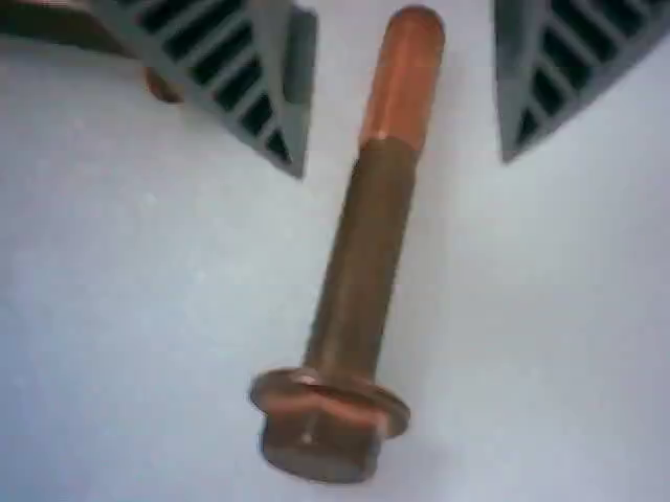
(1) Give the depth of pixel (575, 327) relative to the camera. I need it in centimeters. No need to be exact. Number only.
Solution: 17
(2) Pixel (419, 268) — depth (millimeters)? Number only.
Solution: 159
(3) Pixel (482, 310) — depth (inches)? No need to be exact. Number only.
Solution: 7
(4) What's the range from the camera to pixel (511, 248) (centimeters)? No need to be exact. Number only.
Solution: 16
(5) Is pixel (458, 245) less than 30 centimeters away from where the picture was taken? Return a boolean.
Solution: true
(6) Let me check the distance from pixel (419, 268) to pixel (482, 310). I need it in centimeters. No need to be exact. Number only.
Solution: 3
